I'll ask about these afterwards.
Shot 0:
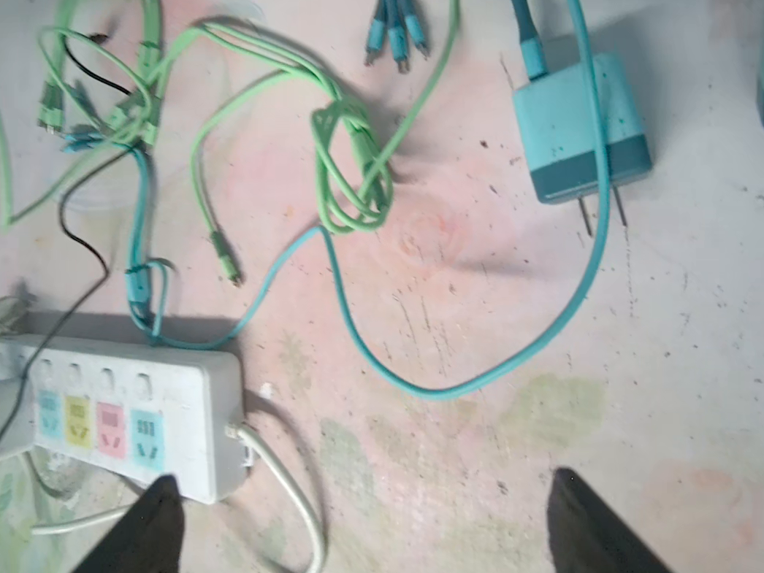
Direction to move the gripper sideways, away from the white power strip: right.
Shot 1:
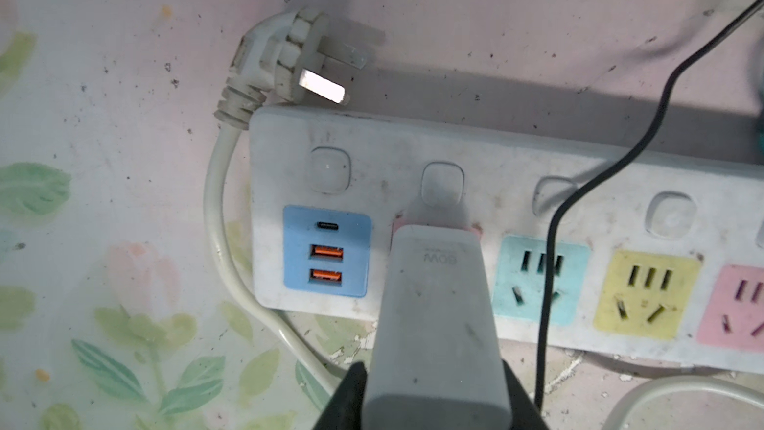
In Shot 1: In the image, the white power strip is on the right.
